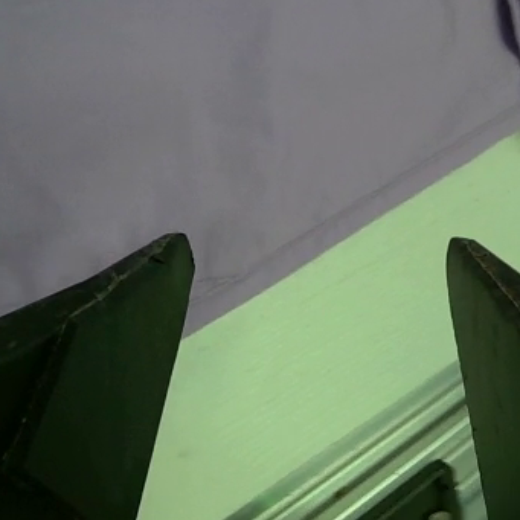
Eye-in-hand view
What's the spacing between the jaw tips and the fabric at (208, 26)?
12.4cm.

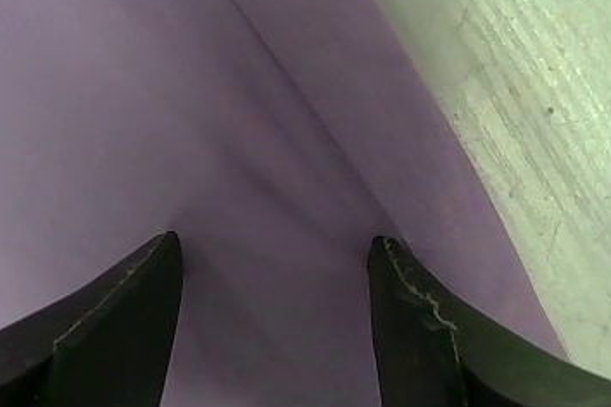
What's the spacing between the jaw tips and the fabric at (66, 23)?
6.5cm.

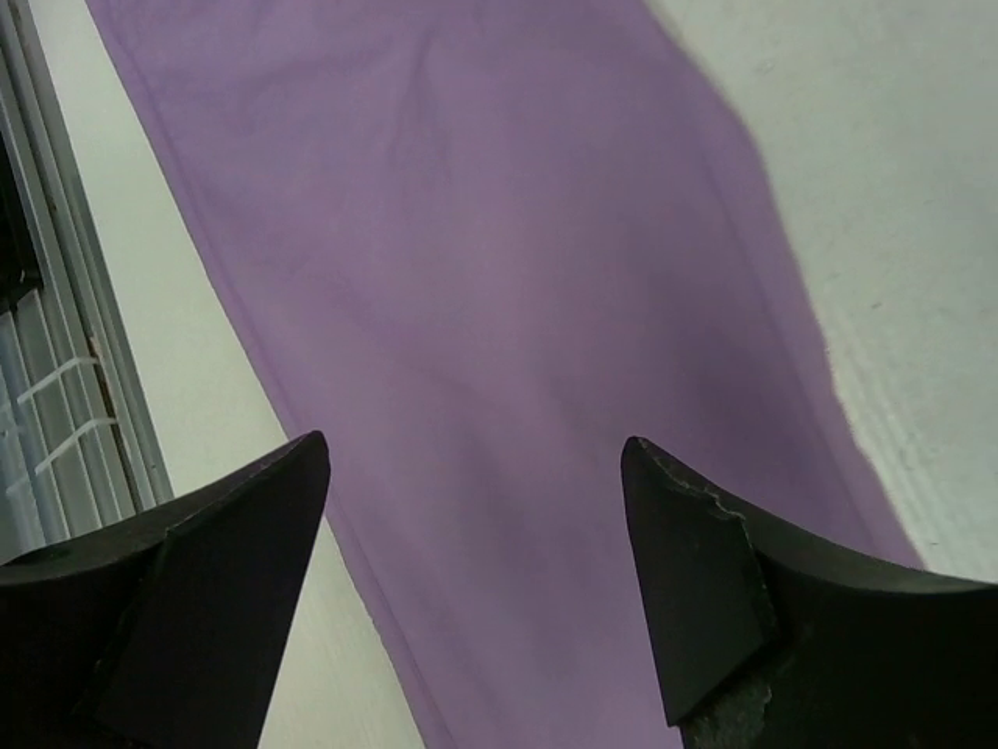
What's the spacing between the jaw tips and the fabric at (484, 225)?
14.7cm.

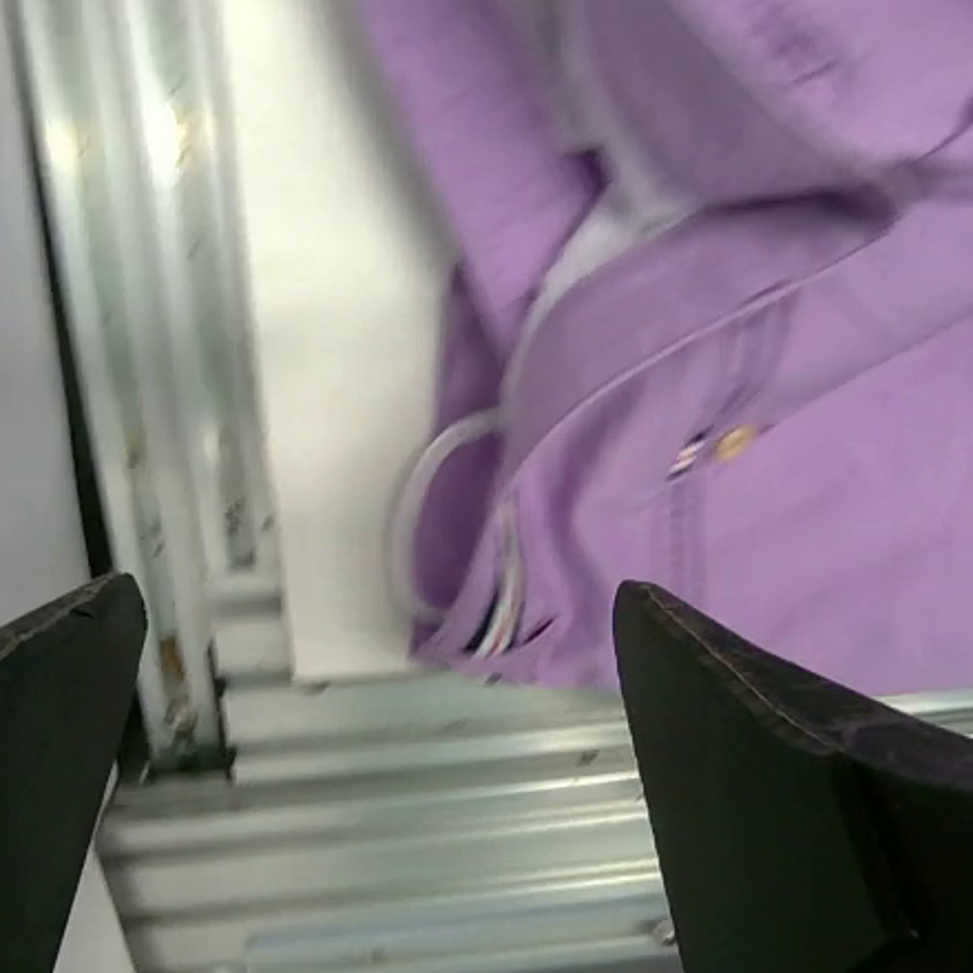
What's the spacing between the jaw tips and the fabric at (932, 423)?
24.4cm.

